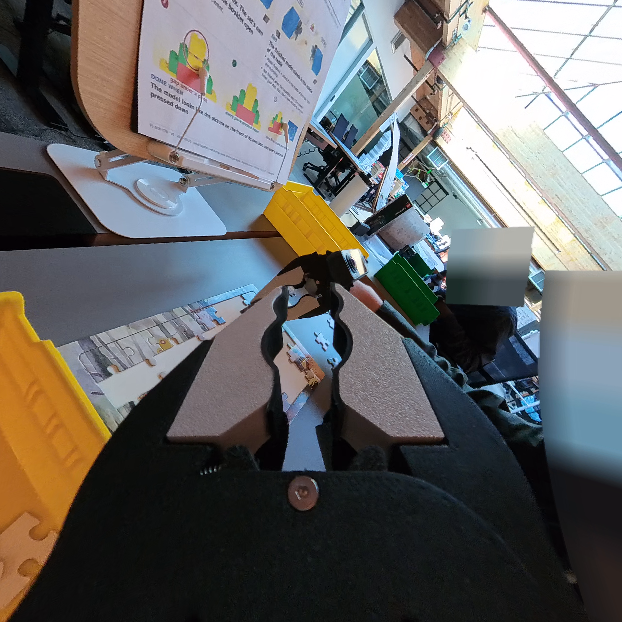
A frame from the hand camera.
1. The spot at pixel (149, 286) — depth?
Roughly 33.1 centimetres from the viewpoint.
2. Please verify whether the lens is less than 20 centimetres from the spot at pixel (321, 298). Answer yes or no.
no
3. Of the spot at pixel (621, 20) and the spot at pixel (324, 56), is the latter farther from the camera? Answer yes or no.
no
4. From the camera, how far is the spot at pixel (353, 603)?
Around 3.8 centimetres.
